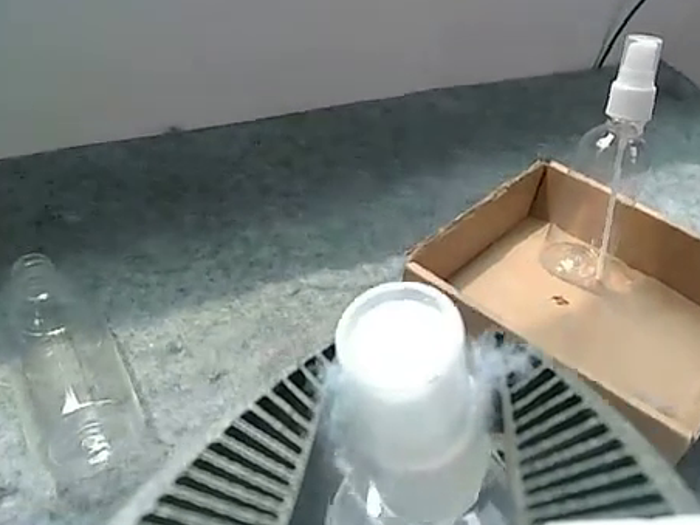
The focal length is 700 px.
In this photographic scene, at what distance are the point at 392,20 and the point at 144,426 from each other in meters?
0.35

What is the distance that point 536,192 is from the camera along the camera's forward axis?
1.476ft

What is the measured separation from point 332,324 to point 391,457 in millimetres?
252

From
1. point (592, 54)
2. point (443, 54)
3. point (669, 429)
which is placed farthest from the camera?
point (592, 54)

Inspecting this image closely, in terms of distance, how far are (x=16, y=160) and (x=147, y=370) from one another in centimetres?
19.2

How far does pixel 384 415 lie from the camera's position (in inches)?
4.45

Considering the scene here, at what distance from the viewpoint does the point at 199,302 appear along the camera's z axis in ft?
1.22

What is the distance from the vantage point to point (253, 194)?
0.45 meters

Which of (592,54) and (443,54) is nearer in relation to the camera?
(443,54)

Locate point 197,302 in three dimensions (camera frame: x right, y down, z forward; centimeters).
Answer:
(-7.9, 2.1, 37.1)

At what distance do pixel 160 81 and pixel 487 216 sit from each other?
0.765 ft

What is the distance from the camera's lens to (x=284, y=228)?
42.5 centimetres

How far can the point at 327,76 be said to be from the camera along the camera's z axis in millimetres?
528

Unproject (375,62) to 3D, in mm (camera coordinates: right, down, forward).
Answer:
(20, -156, 542)

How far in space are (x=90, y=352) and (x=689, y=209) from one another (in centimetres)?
40.9

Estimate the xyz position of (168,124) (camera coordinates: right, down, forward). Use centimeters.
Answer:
(-12.5, -9.5, 49.1)

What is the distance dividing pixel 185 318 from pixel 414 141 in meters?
0.24

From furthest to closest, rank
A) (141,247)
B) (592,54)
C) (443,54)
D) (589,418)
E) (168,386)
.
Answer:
(592,54), (443,54), (141,247), (168,386), (589,418)

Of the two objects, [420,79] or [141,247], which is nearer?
[141,247]

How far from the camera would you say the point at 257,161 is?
47.5 cm

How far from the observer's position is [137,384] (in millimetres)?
329

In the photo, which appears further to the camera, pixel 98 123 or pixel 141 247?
pixel 98 123

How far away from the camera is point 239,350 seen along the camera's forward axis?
0.35 m
